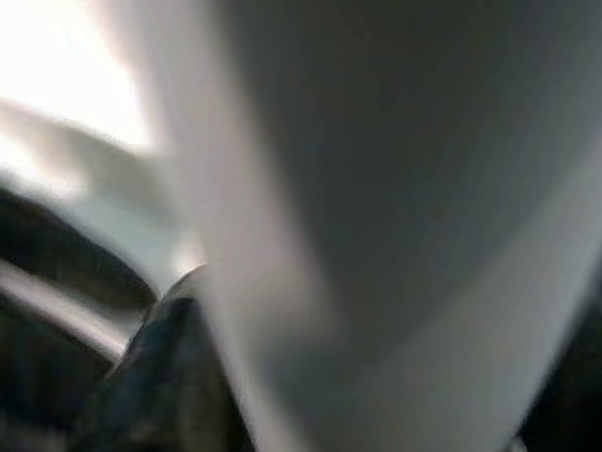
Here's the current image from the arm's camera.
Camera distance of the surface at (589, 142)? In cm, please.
11.1 cm

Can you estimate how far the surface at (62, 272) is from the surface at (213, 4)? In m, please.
0.086 m

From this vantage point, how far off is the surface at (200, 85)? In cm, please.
10.3 cm

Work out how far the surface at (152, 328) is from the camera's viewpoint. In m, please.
0.090 m

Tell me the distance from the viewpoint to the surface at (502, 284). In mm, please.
88 mm

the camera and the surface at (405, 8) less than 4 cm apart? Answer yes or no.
No

